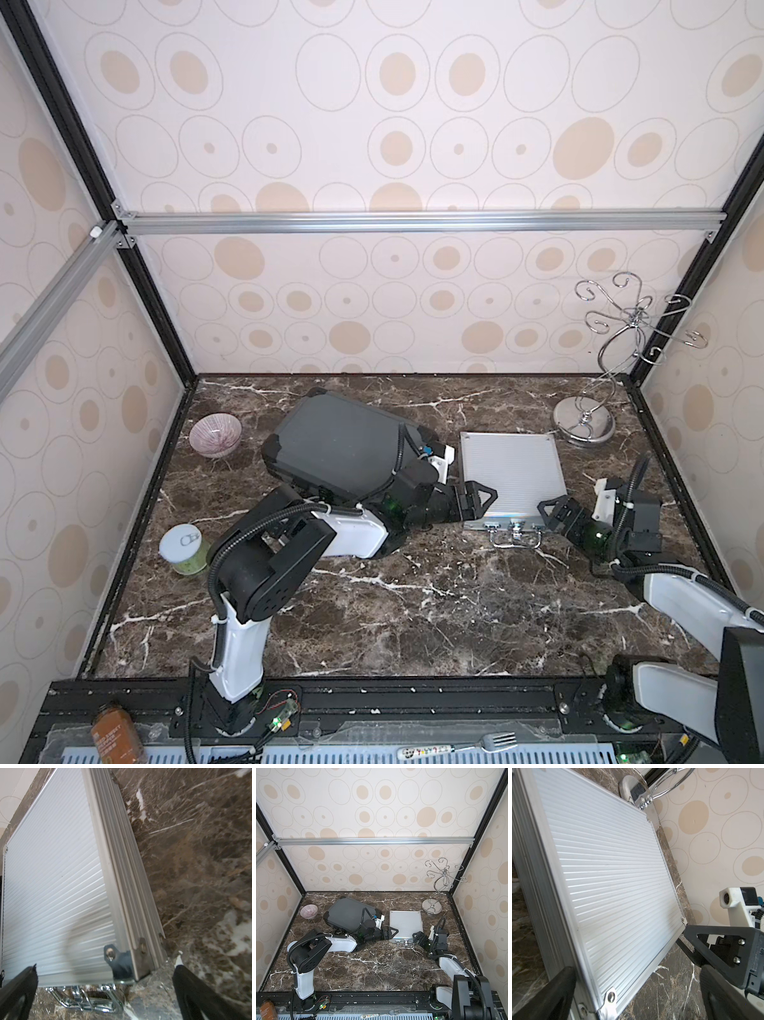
Q: What is the Euclidean distance between the silver case at (56, 888) and the surface at (222, 1001)?
[A] 0.14 m
[B] 0.04 m
[C] 0.07 m
[D] 0.26 m
A: [A]
Q: What is the Euclidean distance between the surface at (6, 847) and the surface at (238, 927)?
[A] 0.32 m
[B] 0.63 m
[C] 2.49 m
[D] 1.25 m
A: [A]
Q: What is the Euclidean distance between the surface at (18, 848) and the surface at (82, 839)?
[A] 0.14 m
[B] 0.44 m
[C] 0.25 m
A: [A]
Q: What is the Euclidean distance between the surface at (144, 836) and the surface at (27, 921)?
[A] 0.16 m
[B] 0.26 m
A: [A]
